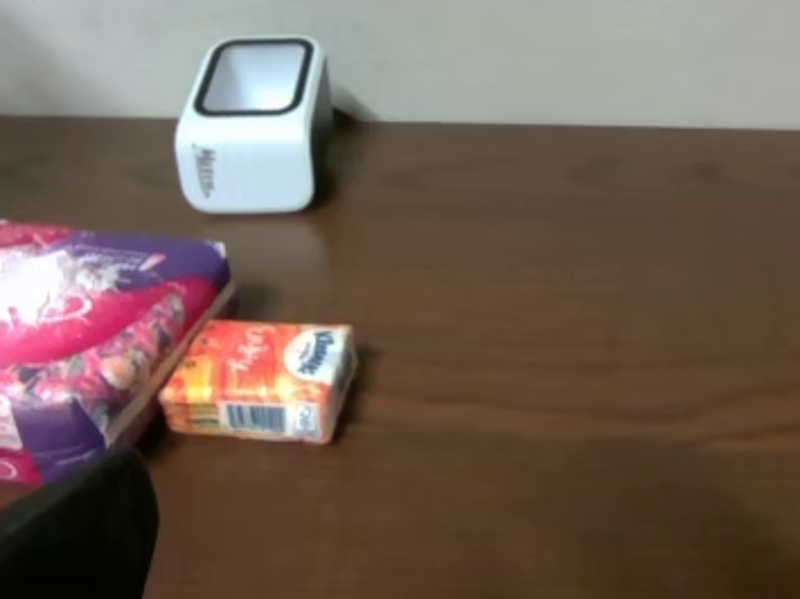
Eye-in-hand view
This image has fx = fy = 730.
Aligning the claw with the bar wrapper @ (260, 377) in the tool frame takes 105 mm to the left and 110 mm down.
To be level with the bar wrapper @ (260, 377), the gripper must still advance 181 mm.
